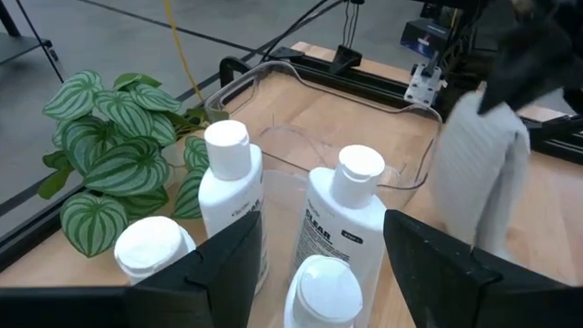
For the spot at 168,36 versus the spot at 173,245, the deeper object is the spot at 168,36.
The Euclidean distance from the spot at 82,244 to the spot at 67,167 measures 0.08 m.
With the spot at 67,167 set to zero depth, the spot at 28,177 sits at 1.21 m.
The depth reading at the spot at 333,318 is 0.11 m.
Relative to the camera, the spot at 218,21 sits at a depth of 3.32 m.
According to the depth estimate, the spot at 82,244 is 0.27 m from the camera.
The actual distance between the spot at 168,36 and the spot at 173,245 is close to 3.30 m.
